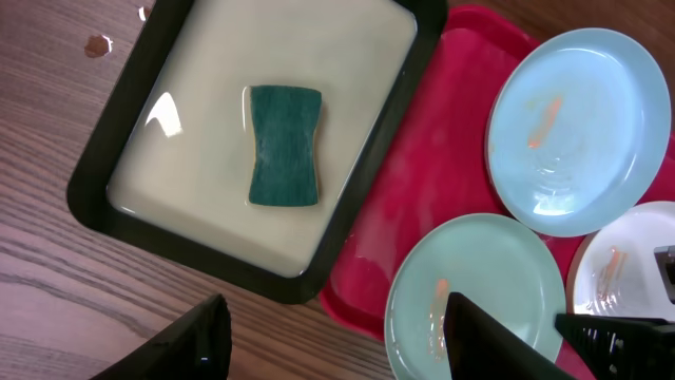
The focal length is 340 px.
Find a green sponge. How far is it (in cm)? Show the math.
Position in the image: (285, 106)
Endpoints: (284, 205), (285, 87)
Span in pixels = √((285 - 284)² + (205 - 87)²) = 118 px
Real span ≈ 8.7 cm
Distance from the camera = focal length × real span / span in pixels = 340 × 8.7 / 118 = 25.1 cm
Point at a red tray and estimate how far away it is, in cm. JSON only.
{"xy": [432, 188], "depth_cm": 31.1}
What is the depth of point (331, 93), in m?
0.286
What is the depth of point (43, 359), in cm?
26.2
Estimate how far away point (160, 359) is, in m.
0.061
